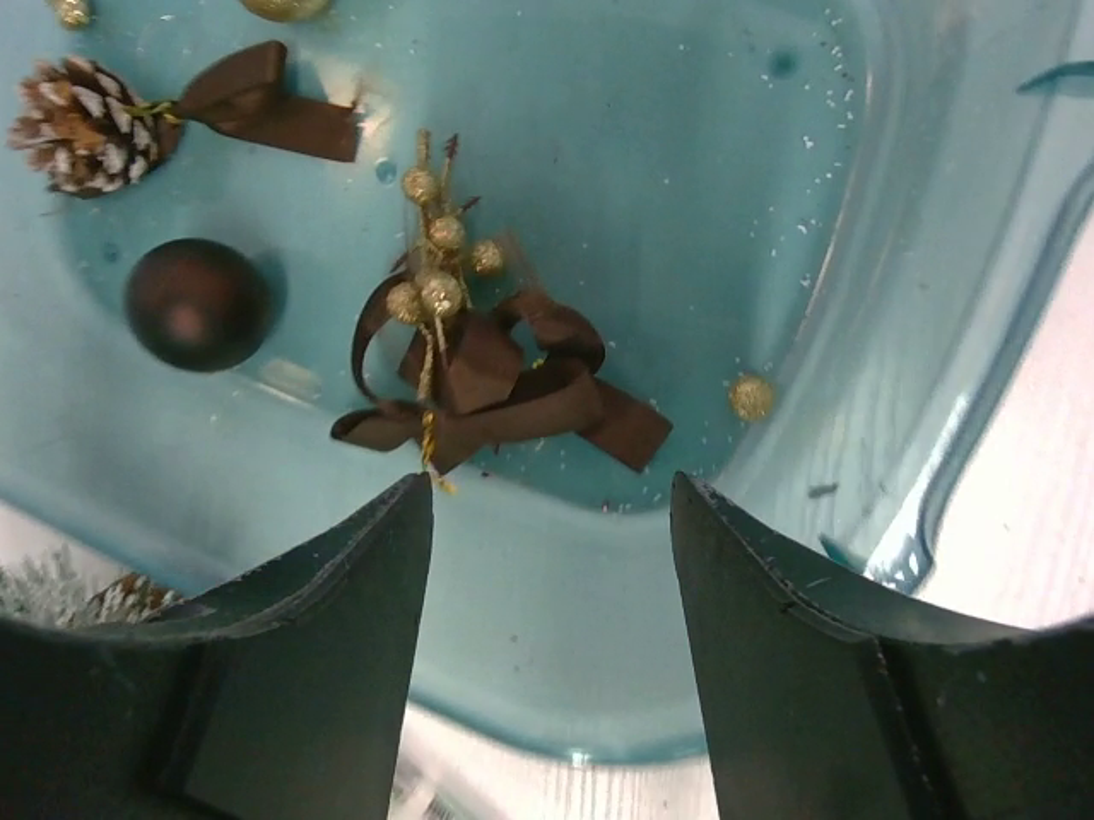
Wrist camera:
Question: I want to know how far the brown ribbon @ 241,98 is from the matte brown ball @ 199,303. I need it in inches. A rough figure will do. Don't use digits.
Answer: three inches

